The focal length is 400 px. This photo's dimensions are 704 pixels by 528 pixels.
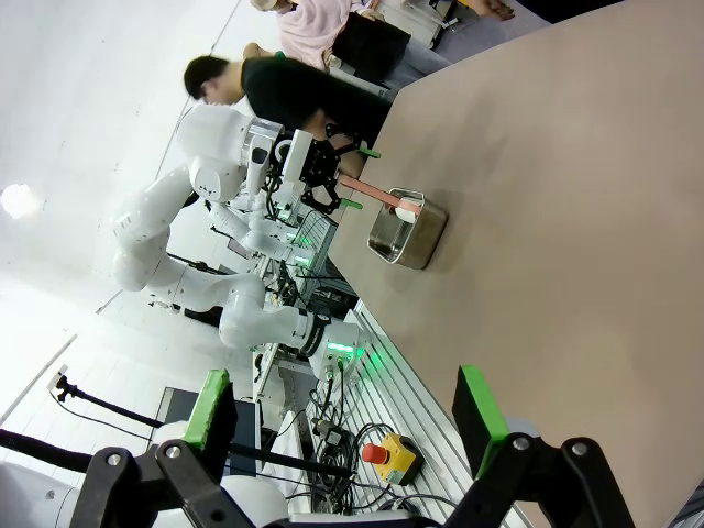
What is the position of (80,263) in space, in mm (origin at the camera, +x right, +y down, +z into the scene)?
(-3007, -75, 3698)

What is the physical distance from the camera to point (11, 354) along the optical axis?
2.23 meters

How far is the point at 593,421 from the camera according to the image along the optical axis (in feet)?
0.90

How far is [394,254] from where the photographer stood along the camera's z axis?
2.462 feet

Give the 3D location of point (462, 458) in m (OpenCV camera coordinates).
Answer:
(0.183, 0.314, 0.598)

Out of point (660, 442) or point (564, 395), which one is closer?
point (660, 442)

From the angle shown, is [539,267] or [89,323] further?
[89,323]

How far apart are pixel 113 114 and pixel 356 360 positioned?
3.83m

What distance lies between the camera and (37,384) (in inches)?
85.69

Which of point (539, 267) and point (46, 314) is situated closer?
point (539, 267)

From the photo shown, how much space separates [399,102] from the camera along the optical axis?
1142 millimetres

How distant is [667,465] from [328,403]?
104.2 centimetres

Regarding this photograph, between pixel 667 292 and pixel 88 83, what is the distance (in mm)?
4634

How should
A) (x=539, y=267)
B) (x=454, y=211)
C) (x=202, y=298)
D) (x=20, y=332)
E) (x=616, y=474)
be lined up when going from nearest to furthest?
(x=616, y=474)
(x=539, y=267)
(x=454, y=211)
(x=202, y=298)
(x=20, y=332)

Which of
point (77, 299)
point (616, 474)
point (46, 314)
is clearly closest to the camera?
point (616, 474)

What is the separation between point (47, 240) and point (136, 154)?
56.81 inches

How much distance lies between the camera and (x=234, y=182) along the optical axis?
0.66m

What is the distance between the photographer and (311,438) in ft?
3.81

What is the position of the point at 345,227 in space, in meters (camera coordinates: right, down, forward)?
(-0.020, -0.129, 1.187)

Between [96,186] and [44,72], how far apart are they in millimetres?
1501

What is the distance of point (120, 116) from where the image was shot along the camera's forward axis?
340.4cm

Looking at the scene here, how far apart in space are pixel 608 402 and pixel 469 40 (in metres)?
3.25

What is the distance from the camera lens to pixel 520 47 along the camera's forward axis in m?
0.58
